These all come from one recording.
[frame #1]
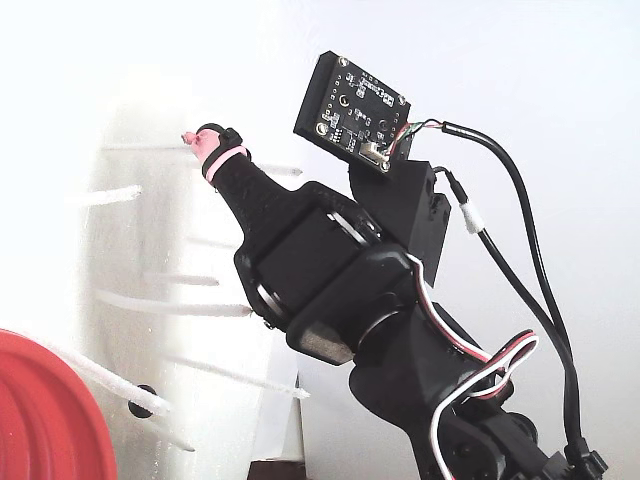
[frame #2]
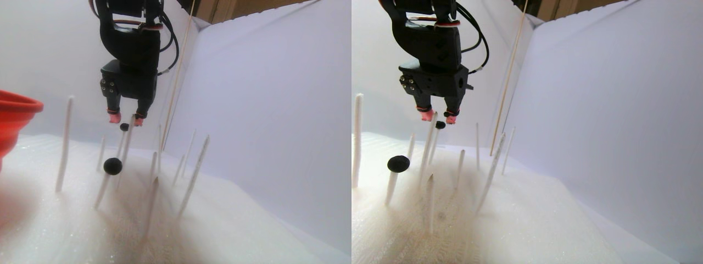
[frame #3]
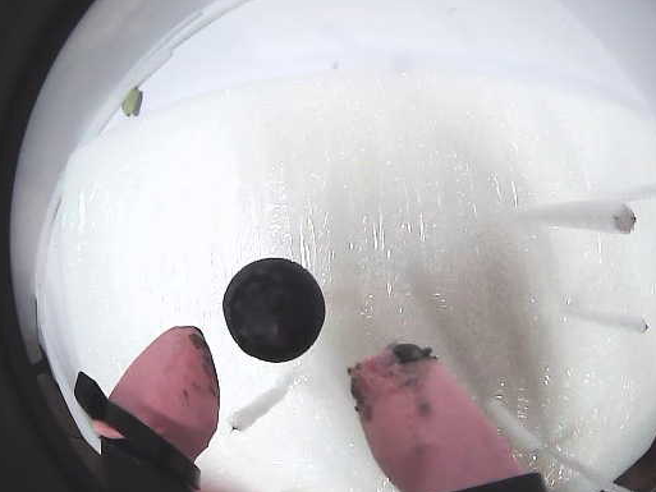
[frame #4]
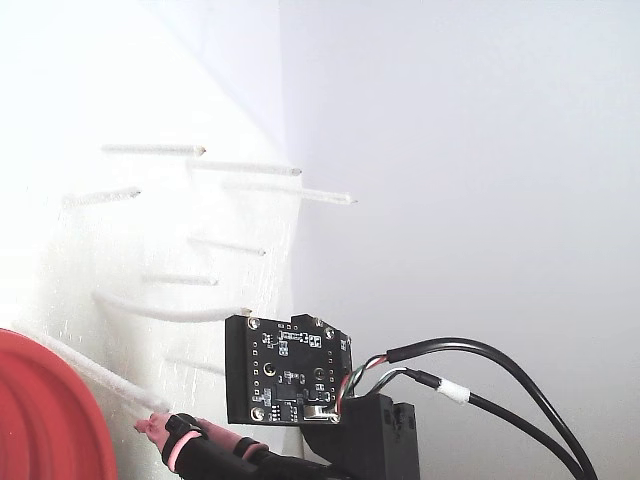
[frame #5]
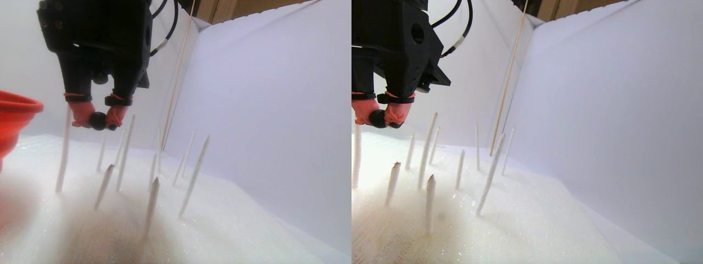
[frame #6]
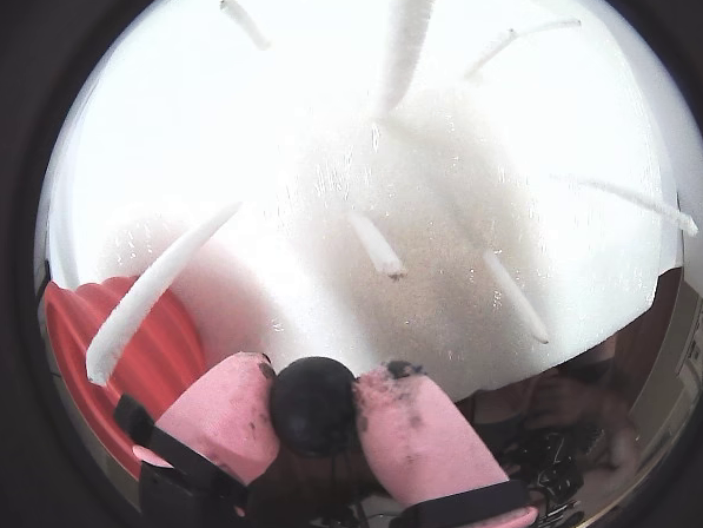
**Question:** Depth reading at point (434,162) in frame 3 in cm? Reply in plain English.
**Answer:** Roughly 16.8 centimetres from the viewpoint.

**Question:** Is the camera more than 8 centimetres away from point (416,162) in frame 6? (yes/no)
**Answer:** yes

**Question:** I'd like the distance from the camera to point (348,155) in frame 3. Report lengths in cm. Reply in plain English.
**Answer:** Looks like 16.8 centimetres.

